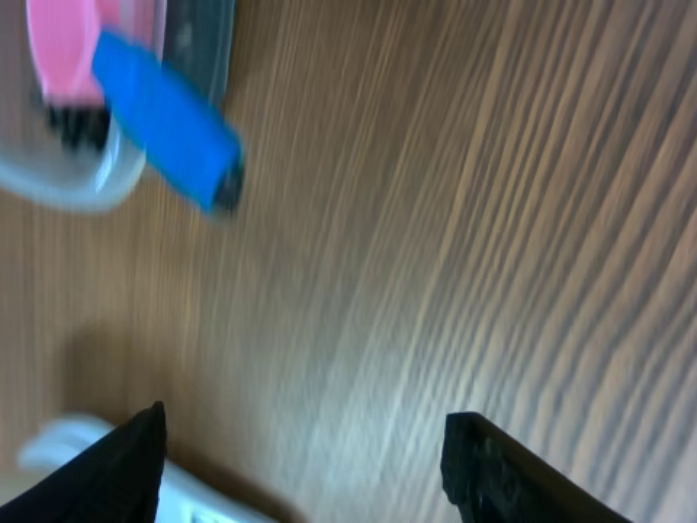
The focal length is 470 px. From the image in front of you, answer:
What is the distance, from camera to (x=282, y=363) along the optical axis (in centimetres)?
24.7

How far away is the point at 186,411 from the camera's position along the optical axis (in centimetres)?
28.6

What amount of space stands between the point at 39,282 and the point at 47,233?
0.041 metres

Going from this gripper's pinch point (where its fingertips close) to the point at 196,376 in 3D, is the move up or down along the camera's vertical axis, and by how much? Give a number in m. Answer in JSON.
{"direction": "down", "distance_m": 0.035}

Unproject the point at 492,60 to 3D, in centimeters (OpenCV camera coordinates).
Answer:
(5.3, -7.4, 17.7)

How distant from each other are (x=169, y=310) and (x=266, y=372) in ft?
0.239

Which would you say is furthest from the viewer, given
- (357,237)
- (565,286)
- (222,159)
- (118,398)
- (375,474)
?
(118,398)

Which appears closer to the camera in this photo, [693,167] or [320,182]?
[693,167]

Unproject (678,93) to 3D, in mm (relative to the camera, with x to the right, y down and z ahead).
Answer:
(106, -54, 158)

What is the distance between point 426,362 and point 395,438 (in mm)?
44

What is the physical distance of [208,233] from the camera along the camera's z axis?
0.817 ft

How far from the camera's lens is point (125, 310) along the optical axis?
0.289m

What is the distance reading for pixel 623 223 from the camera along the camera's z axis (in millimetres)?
172

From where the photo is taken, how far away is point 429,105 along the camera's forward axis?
0.190 m

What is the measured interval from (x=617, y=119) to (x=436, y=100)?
6.3 cm

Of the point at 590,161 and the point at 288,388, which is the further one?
the point at 288,388

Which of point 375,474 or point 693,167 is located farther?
point 375,474

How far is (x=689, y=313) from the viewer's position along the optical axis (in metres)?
0.170

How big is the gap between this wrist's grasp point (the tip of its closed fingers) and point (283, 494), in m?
0.200

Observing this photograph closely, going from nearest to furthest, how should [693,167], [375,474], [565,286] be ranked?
[693,167] → [565,286] → [375,474]

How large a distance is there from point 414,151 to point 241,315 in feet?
0.412

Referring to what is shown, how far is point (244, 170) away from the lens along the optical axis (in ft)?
0.758

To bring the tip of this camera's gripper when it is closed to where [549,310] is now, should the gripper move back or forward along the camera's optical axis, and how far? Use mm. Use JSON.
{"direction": "forward", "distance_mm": 94}

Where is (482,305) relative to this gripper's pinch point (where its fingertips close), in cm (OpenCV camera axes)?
(6.2, -1.6, 10.4)

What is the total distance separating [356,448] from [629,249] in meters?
0.152

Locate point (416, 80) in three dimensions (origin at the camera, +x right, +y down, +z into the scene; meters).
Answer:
(0.027, -0.072, 0.190)

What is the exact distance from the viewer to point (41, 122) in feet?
0.715
